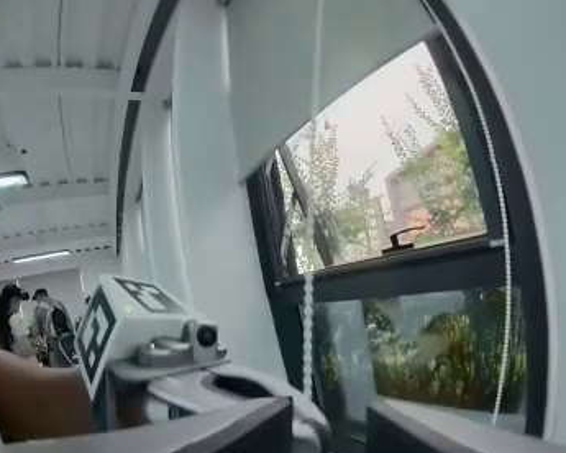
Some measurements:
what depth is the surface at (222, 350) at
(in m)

0.181 m

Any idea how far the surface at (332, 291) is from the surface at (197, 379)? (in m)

0.562 m

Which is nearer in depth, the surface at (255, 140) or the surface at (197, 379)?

the surface at (197, 379)

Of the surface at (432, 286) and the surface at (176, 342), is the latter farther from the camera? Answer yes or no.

no

